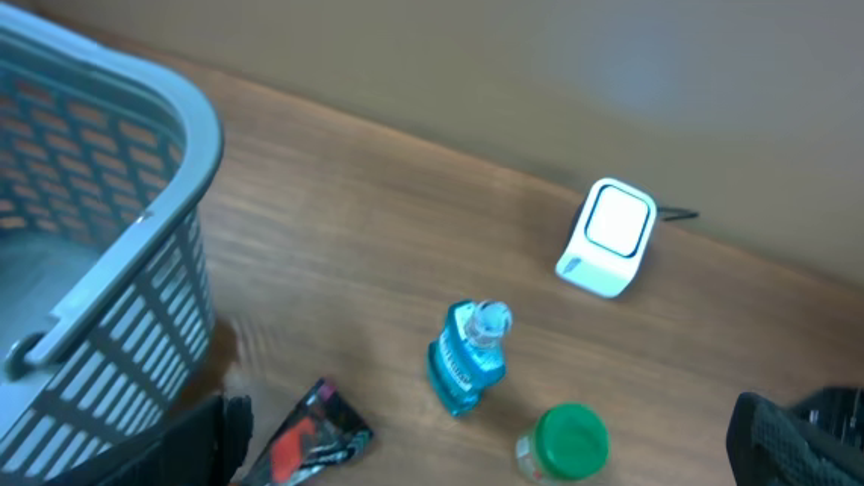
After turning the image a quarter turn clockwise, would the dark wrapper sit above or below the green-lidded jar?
Above.
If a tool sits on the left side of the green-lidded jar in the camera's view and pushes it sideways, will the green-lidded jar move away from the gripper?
Yes.
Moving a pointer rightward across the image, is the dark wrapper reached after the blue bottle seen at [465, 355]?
No.
